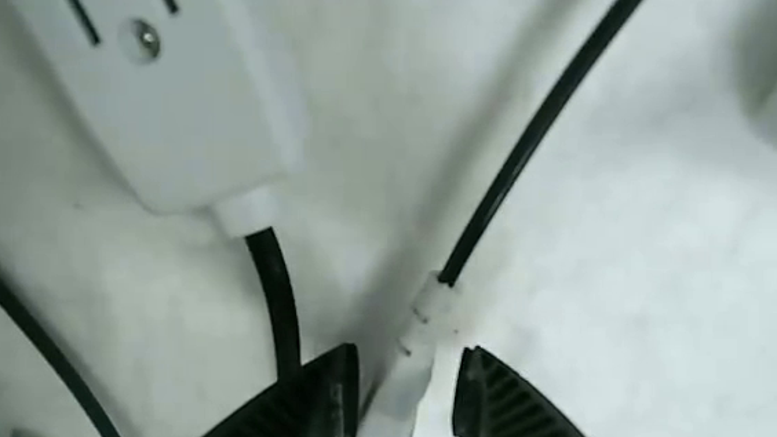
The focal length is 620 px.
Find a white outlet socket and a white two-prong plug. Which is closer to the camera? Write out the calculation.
White outlet socket: at (167, 72), depth ≈ 8.7 cm
White two-prong plug: at (390, 410), depth ≈ 12.3 cm
Compare the depths: 8.7 < 12.3
Closer: white outlet socket
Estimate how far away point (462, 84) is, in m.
0.106
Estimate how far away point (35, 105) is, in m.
0.110
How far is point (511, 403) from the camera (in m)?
0.108
